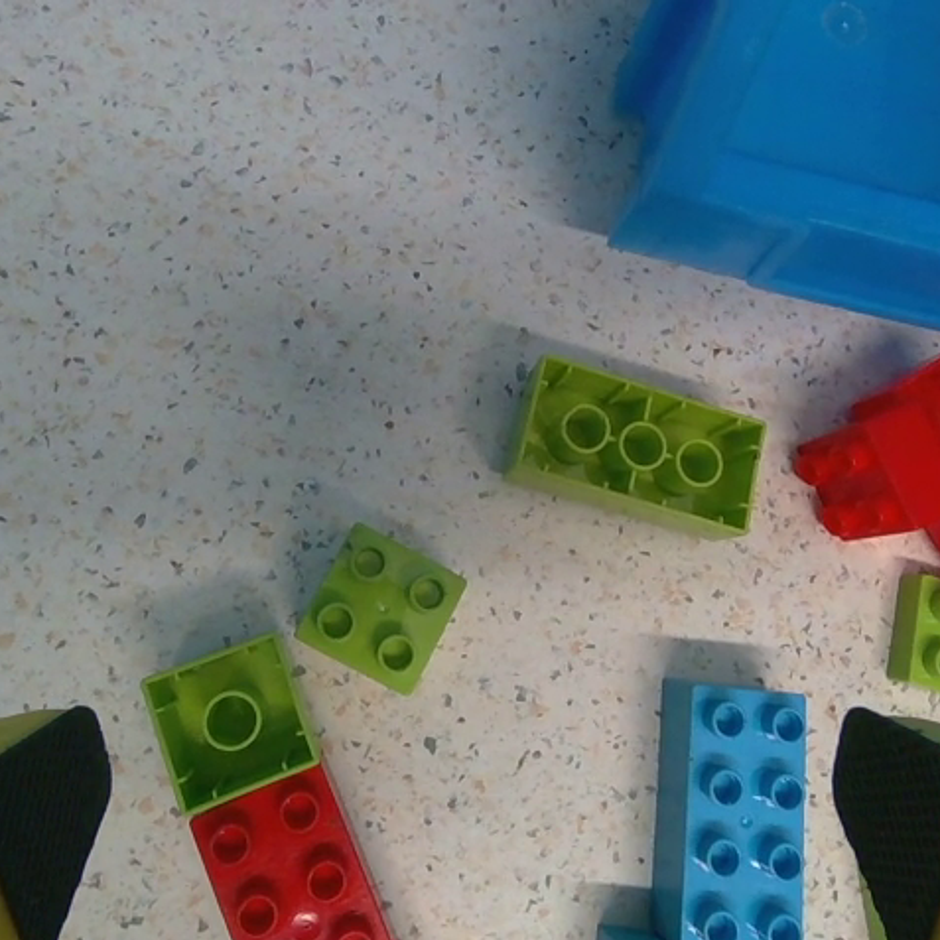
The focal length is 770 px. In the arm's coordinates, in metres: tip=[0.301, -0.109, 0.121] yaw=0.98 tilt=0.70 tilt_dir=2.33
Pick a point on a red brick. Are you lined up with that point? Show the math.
Red brick: pixel (294, 868)
Where the gripper would land, going straight down: (402, 695)
Offset right in the picture ≈ -0.023 m
Offset up in the picture ≈ -0.039 m
Picture right, in the arm's axes = (cos(yaw), sin(yaw)) = (cos(0.98), sin(0.98)) = (0.557, 0.830)
Picture up, in the arm's axes = (-sin(yaw), cos(yaw)) = (-0.830, 0.557)
Move = offset right × picture right + offset up × picture up = -0.023 × (0.557, 0.830) + (-0.039) × (-0.830, 0.557) = (0.020, -0.041) m
New position = tip + move = (0.301, -0.109) + (0.020, -0.041) = (0.321, -0.150) m
Length of the move = √(0.020² + (-0.041)²) = 0.046 m
Lined up (within 0.02 m)? 0.046 ≥ 0.02, so no
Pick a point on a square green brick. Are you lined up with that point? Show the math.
Square green brick: pixel (383, 605)
Where the gripper would land, going straight down: (402, 695)
Offset right in the picture ≈ -0.005 m
Offset up in the picture ≈ 0.021 m
Picture right, in the arm's axes = (cos(yaw), sin(yaw)) = (cos(0.98), sin(0.98)) = (0.557, 0.830)
Picture up, in the arm's axes = (-sin(yaw), cos(yaw)) = (-0.830, 0.557)
Move = offset right × picture right + offset up × picture up = -0.005 × (0.557, 0.830) + 0.021 × (-0.830, 0.557) = (-0.020, 0.008) m
New position = tip + move = (0.301, -0.109) + (-0.020, 0.008) = (0.281, -0.101) m
Length of the move = √((-0.020)² + 0.008²) = 0.022 m
Lined up (within 0.02 m)? 0.022 ≥ 0.02, so no
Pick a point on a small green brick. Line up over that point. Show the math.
Small green brick: pixel (231, 720)
Where the gripper would land, going straight down: (402, 695)
Offset right in the picture ≈ -0.039 m
Offset up in the picture ≈ -0.006 m
Picture right, in the arm's axes = (cos(yaw), sin(yaw)) = (cos(0.98), sin(0.98)) = (0.557, 0.830)
Picture up, in the arm's axes = (-sin(yaw), cos(yaw)) = (-0.830, 0.557)
Move = offset right × picture right + offset up × picture up = -0.039 × (0.557, 0.830) + (-0.006) × (-0.830, 0.557) = (-0.017, -0.036) m
New position = tip + move = (0.301, -0.109) + (-0.017, -0.036) = (0.284, -0.145) m
Length of the move = √((-0.017)² + (-0.036)²) = 0.040 m
Lined up already (within 0.02 m)? 0.040 ≥ 0.02, so no
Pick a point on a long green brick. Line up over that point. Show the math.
Long green brick: pixel (639, 446)
Where the gripper would land, going straight down: (402, 695)
Offset right in the picture ≈ 0.063 m
Offset up in the picture ≈ 0.064 m
Picture right, in the arm's axes = (cos(yaw), sin(yaw)) = (cos(0.98), sin(0.98)) = (0.557, 0.830)
Picture up, in the arm's axes = (-sin(yaw), cos(yaw)) = (-0.830, 0.557)
Move = offset right × picture right + offset up × picture up = 0.063 × (0.557, 0.830) + 0.064 × (-0.830, 0.557) = (-0.018, 0.088) m
New position = tip + move = (0.301, -0.109) + (-0.018, 0.088) = (0.283, -0.021) m
Length of the move = √((-0.018)² + 0.088²) = 0.090 m
Lined up already (within 0.02 m)? 0.090 ≥ 0.02, so no
